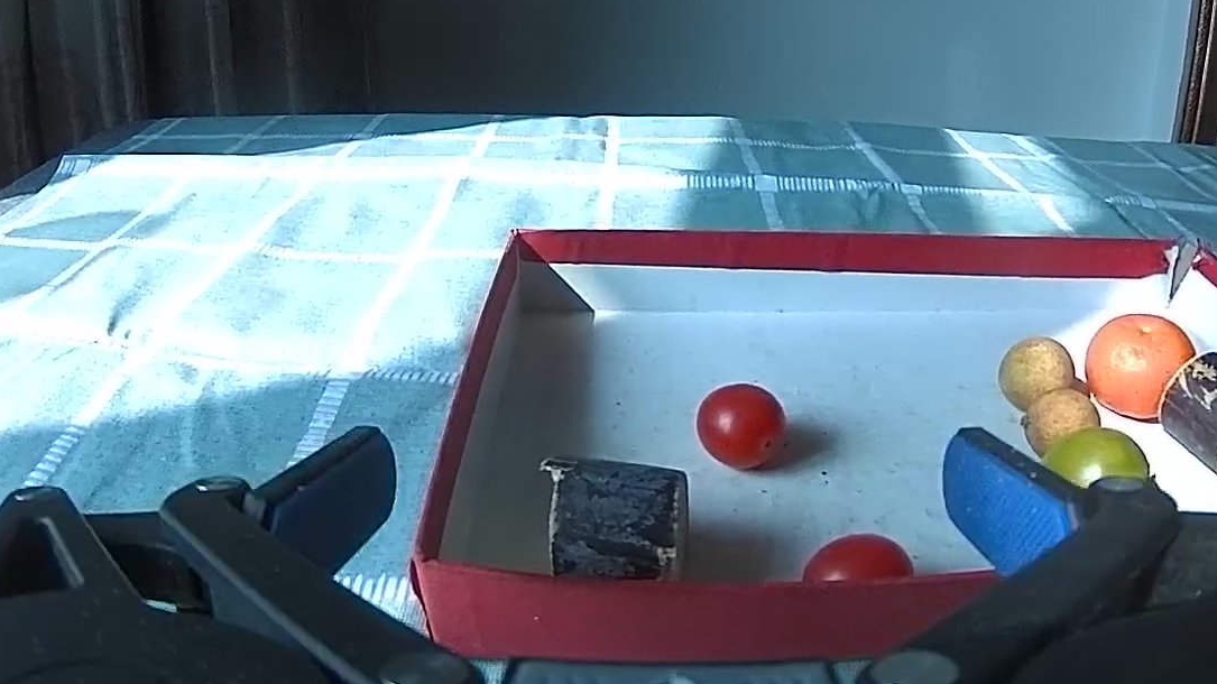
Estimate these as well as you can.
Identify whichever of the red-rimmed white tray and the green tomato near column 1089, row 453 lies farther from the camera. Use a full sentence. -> In terms of distance to the camera, between the red-rimmed white tray and the green tomato near column 1089, row 453 the larger belongs to the red-rimmed white tray.
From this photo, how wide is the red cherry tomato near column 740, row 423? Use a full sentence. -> The red cherry tomato near column 740, row 423 is approximately 1.1 inches in width.
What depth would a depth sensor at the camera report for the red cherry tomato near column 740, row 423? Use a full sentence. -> The camera sees the red cherry tomato near column 740, row 423 at a depth of 9.5 inches.
